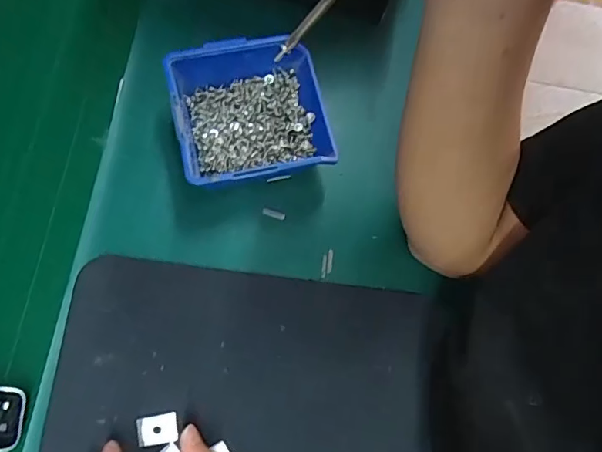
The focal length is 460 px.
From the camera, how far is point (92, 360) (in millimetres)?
346

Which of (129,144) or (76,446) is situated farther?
(129,144)

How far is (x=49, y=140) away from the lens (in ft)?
1.342

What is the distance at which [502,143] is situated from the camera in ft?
0.906

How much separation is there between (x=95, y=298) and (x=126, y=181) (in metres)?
0.100

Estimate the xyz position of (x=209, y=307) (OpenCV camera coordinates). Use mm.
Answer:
(-74, 65, 368)

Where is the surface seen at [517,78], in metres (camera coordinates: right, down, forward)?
(0.109, -0.075, 0.245)

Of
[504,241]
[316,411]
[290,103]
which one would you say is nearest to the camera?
[504,241]

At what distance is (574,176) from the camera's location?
27.6cm

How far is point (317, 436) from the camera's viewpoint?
0.359m

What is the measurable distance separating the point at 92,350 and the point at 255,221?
0.542 ft

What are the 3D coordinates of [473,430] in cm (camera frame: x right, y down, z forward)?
(10.4, 12.4, 29.1)

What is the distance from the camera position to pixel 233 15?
431mm

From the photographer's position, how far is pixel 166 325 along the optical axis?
359 millimetres

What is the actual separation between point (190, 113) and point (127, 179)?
7.7 centimetres

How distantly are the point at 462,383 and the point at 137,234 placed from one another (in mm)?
270

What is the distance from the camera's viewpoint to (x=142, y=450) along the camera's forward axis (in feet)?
1.089

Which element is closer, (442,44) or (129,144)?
(442,44)

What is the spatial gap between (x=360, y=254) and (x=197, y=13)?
27.0 cm

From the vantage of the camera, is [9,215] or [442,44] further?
[9,215]

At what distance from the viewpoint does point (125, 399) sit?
1.117ft

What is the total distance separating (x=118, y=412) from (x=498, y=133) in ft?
1.050

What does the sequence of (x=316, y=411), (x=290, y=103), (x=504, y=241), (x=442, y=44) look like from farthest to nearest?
(x=290, y=103) > (x=316, y=411) > (x=504, y=241) > (x=442, y=44)
